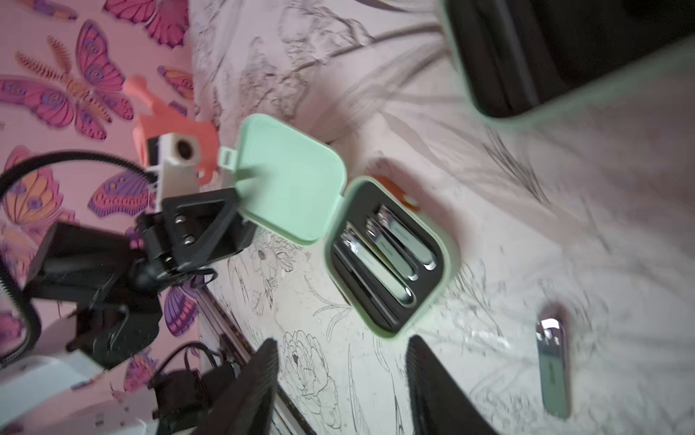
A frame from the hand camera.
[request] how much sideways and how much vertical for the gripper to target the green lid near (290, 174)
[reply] Move 5.2 centimetres left and 1.3 centimetres up to align with the green lid near (290, 174).
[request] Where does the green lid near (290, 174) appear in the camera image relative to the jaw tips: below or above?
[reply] In the camera image, the green lid near (290, 174) is above the jaw tips.
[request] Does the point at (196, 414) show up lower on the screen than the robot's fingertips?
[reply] Yep.
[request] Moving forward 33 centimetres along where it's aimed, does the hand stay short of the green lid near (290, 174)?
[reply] nope
